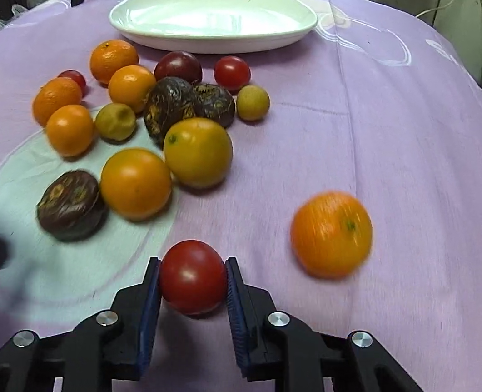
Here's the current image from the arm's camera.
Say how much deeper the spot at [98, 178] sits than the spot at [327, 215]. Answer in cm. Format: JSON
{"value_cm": 3.6}
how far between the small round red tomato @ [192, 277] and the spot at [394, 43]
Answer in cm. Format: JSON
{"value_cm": 41.9}
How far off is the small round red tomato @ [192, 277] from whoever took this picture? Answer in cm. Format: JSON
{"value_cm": 10.1}
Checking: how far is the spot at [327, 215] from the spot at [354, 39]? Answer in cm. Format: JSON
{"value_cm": 30.3}
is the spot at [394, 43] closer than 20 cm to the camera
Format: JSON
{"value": false}
